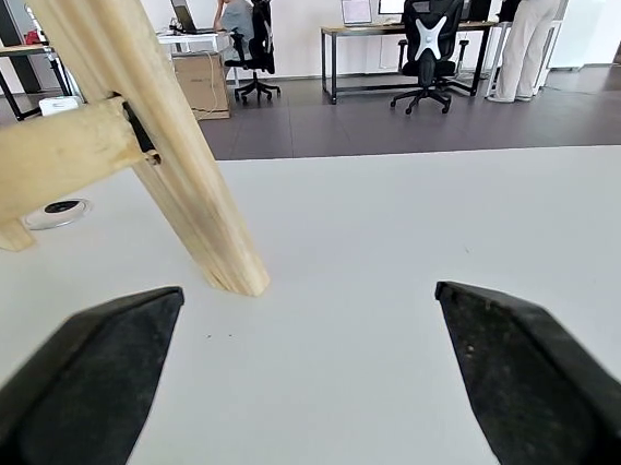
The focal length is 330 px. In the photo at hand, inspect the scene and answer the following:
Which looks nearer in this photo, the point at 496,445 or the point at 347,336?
the point at 496,445

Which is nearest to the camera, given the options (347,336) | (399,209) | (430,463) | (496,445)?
(496,445)

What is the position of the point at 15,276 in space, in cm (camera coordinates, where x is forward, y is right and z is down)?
(26.7, -23.3, 3.5)

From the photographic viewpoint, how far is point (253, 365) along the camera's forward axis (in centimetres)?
18.6

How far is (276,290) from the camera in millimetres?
236

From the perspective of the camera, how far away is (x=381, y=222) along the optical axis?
302 millimetres

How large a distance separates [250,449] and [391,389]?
76 millimetres

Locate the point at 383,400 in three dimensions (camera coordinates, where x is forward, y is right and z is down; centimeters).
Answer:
(16.6, 3.8, 8.7)

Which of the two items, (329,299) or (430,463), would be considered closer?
(430,463)

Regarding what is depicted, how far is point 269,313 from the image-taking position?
0.218 metres

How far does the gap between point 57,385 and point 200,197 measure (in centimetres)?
14.0

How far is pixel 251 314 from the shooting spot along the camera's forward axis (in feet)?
0.716

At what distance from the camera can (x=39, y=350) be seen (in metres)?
0.061

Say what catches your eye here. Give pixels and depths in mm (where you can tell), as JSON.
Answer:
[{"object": "leg", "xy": [182, 174], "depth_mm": 179}, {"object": "small round insert", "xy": [56, 209]}]

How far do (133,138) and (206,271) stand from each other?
0.099 m

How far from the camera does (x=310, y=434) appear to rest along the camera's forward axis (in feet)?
0.500

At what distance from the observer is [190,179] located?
180 mm

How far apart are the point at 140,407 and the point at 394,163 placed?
0.381 meters
